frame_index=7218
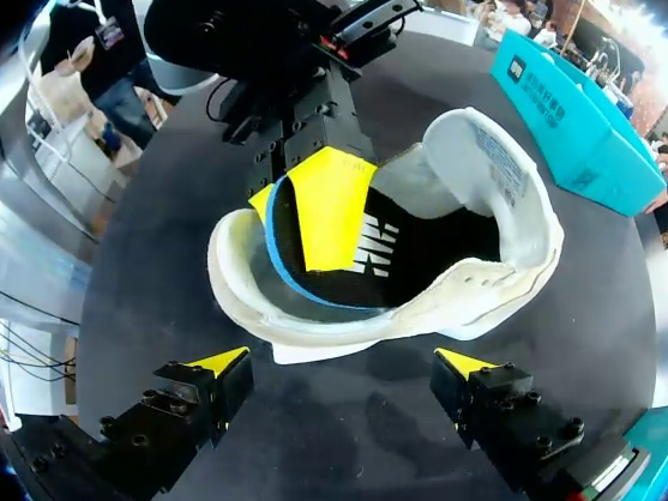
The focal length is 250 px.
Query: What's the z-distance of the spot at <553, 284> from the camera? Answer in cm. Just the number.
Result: 20.0
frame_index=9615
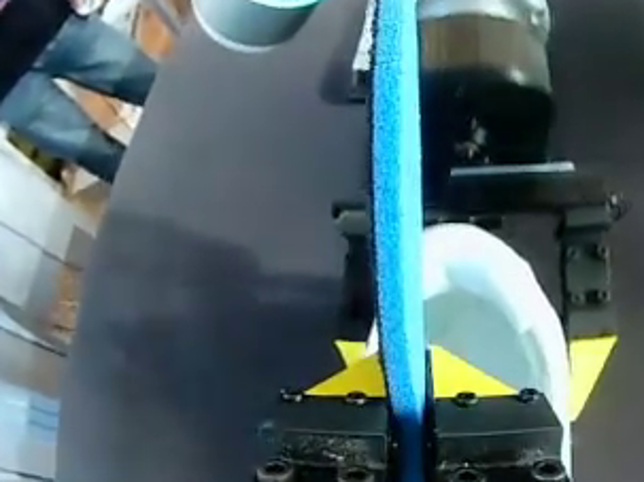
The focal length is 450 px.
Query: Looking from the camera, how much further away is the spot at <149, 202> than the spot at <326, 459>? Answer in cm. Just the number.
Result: 32.3
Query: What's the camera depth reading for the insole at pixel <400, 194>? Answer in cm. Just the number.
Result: 8.0
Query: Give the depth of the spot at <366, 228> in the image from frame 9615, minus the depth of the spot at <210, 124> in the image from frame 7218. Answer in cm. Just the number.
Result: -9.8
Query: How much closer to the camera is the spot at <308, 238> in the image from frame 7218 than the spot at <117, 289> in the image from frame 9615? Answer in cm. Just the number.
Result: 29.0
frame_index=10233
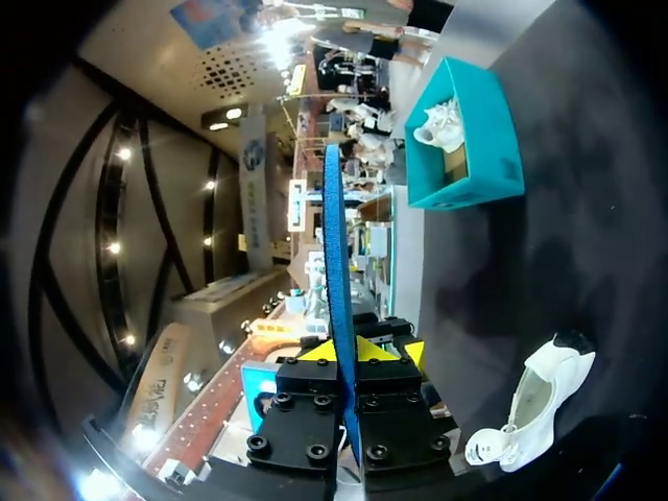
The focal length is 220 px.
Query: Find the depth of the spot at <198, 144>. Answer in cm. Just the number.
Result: 461.2
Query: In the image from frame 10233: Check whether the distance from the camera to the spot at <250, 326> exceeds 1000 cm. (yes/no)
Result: No.
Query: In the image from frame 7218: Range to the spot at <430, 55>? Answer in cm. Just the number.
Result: 41.3
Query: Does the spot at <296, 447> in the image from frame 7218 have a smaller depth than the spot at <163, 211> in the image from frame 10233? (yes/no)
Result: Yes.
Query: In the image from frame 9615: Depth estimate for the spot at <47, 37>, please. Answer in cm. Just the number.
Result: 83.4
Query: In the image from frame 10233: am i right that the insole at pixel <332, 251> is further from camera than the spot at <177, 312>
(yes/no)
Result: No.
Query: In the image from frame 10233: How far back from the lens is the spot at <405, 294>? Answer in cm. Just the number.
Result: 137.6
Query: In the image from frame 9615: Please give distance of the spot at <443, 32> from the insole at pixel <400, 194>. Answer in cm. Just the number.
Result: 8.6
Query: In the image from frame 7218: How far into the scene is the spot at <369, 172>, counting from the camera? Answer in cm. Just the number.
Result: 8.2
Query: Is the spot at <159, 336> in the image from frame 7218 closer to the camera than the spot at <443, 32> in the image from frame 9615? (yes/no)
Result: No.
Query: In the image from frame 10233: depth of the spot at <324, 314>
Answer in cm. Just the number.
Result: 154.1
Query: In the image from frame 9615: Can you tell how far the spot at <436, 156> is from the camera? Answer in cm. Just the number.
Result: 17.5
